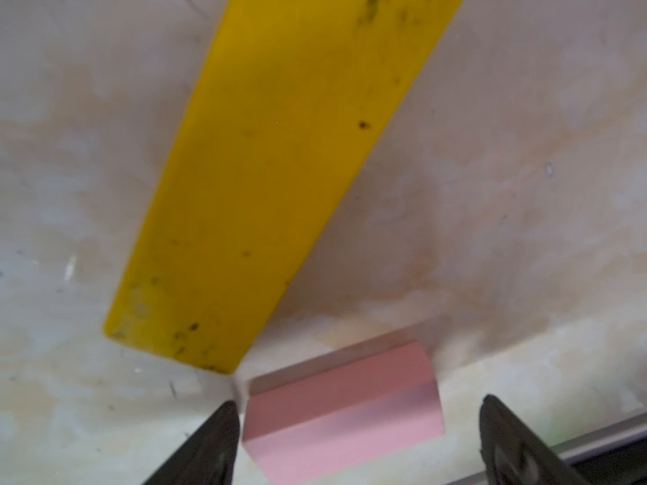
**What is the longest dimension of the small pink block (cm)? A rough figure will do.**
6

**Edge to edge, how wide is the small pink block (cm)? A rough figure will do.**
3

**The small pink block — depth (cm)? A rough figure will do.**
9

